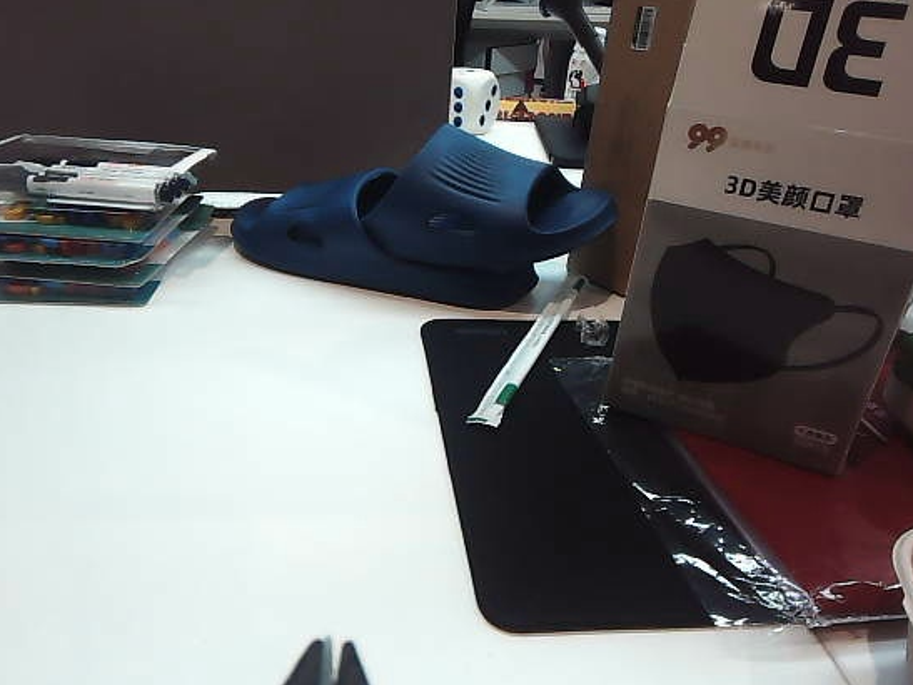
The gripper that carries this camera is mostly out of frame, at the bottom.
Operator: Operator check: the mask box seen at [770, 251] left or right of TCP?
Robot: right
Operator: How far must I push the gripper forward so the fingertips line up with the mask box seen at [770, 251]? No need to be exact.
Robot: about 28cm
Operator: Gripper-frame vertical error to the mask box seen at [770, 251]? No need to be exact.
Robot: down: 6cm
